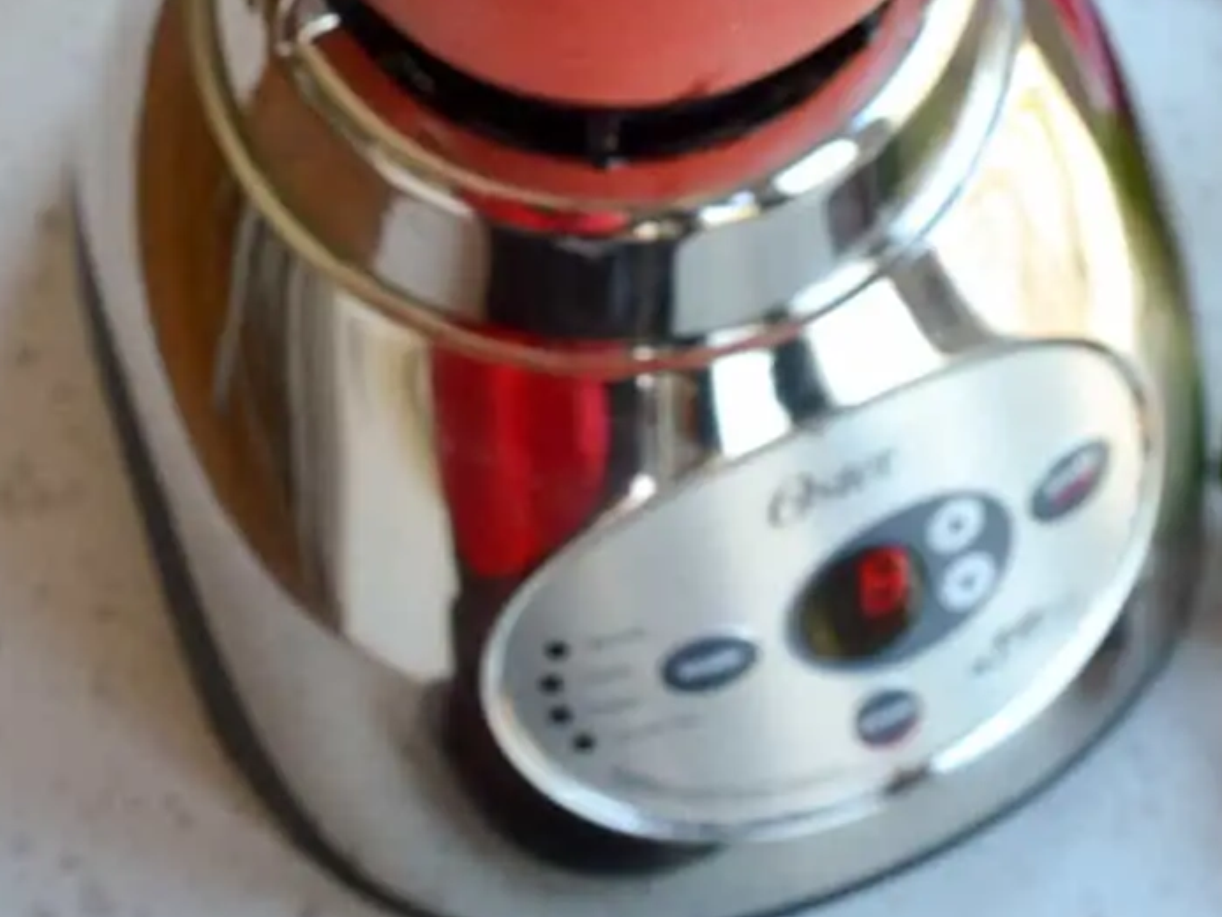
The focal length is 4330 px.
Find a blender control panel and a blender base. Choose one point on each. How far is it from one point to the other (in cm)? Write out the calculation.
Blender control panel: at (831, 602), depth ≈ 71.7 cm
Blender base: at (429, 637), depth ≈ 71.1 cm
Offset across the image ≈ 6.6 cm
Depth offset = 71.7 − 71.1 = 0.6 cm
Distance = √(offset across the image² + depth offset²) = √(6.6² + 0.6²) = 6.6 cm
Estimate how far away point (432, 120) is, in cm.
69.9
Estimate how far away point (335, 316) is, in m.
0.708
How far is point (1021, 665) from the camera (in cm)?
75.2
